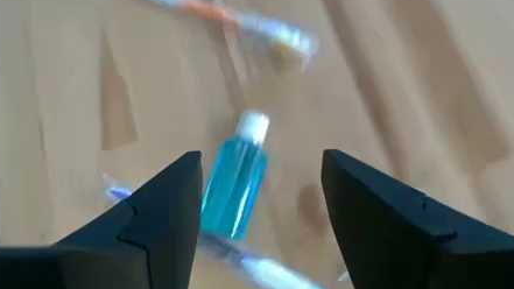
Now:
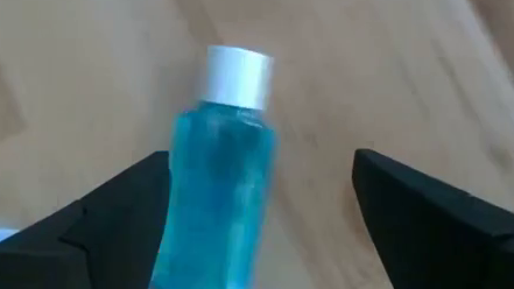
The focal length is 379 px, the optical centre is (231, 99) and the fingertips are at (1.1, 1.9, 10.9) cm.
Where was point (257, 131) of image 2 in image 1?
[261, 154]
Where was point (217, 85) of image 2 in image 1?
[245, 129]
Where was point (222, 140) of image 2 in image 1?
[243, 156]
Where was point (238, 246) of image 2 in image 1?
[242, 212]
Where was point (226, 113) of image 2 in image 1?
[247, 143]
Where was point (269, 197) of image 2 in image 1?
[260, 191]
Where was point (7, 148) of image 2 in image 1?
[124, 150]
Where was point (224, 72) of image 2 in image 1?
[249, 123]
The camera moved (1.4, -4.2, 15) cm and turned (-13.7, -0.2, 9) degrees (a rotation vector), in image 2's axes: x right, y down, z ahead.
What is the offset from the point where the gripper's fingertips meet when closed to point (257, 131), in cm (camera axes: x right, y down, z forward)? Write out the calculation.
Same point in image 1: (261, 154)
Lens distortion: small
Without the rotation = (261, 154) rotated by (13.7, 0.2, -9) degrees = (263, 58)
Parallax in y = 58 - 131 = -73 px
Pixels from centre = 58 - 99 = -41 px
Depth = (focal length * move down - pixels from centre * move ahead) / parallax = (379 * (-4.2) - (-41) * 15) / (-73) = (-1591.8 - (-615)) / (-73) = -976.8 / (-73) = 13.4 cm
Right of the camera = (x - centre x) * depth / focal length = (257 - 231) * 13.4 / 379 = 0.9 cm
Down from the camera = (y - centre y) * depth / focal length = (131 - 99) * 13.4 / 379 = 1.1 cm
From the fingertips = (right, down, depth) - fingertips = (0.9, 1.1, 13.4) - (1.1, 1.9, 10.9) = (-0.2, -0.8, 2.5) cm
Is that point where the fingertips would close? no
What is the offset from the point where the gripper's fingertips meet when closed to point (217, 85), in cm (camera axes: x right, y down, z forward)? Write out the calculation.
Same point in image 1: (245, 129)
Lens distortion: small
Without the rotation = (245, 129) rotated by (13.7, 0.2, -9) degrees = (244, 35)
Parallax in y = 35 - 85 = -50 px
Pixels from centre = 35 - 99 = -64 px
Depth = (focal length * move down - pixels from centre * move ahead) / parallax = (379 * (-4.2) - (-64) * 15) / (-50) = (-1591.8 - (-960)) / (-50) = -631.8 / (-50) = 12.6 cm
Right of the camera = (x - centre x) * depth / focal length = (217 - 231) * 12.6 / 379 = -0.5 cm
Down from the camera = (y - centre y) * depth / focal length = (85 - 99) * 12.6 / 379 = -0.5 cm
From the fingertips = (right, down, depth) - fingertips = (-0.5, -0.5, 12.6) - (1.1, 1.9, 10.9) = (-1.6, -2.4, 1.7) cm
Is that point where the fingertips would close? no
